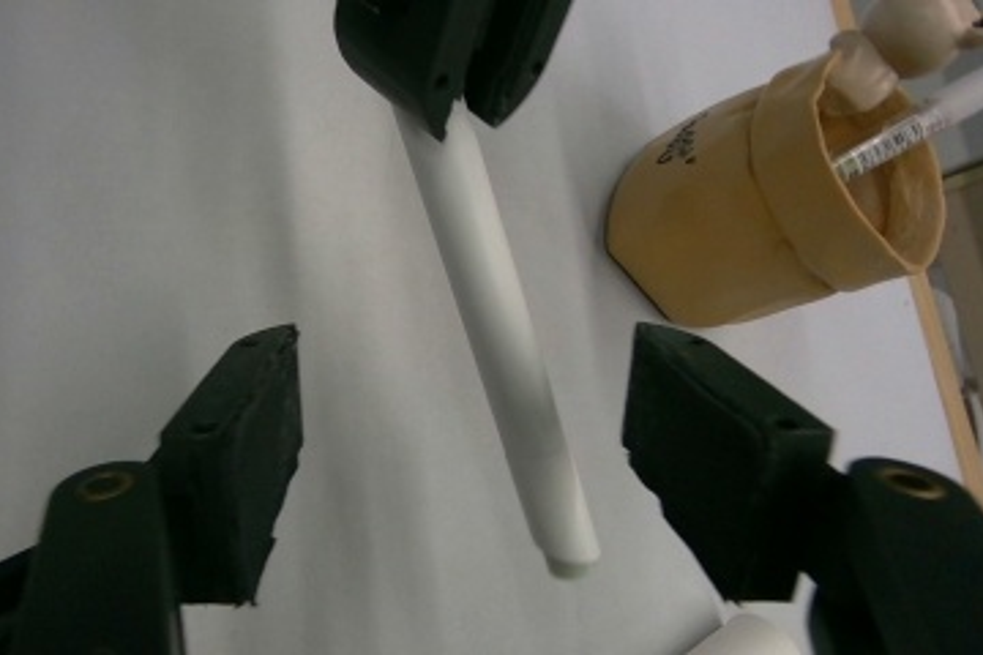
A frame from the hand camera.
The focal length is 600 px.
width (the white tube at pixel (449,167)) (m) = 0.011
the white tube at pixel (449,167) span (m) = 0.086
